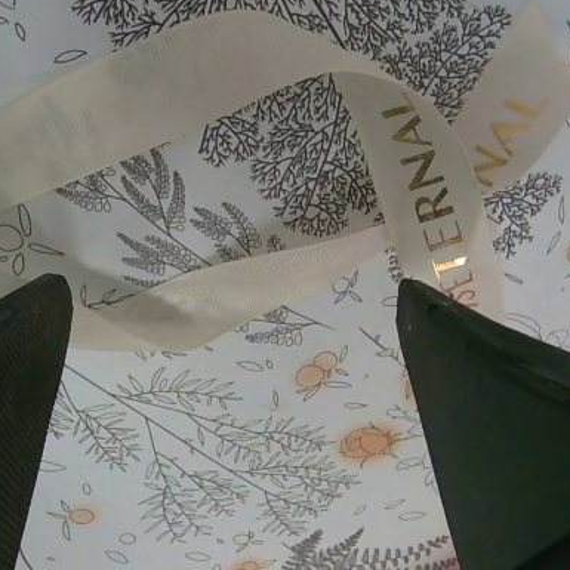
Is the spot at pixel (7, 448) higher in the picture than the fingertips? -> no
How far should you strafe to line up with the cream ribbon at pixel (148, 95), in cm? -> 2.1 centimetres left
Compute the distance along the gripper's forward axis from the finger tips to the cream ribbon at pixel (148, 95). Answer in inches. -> 1.3 inches
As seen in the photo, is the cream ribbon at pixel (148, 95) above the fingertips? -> yes
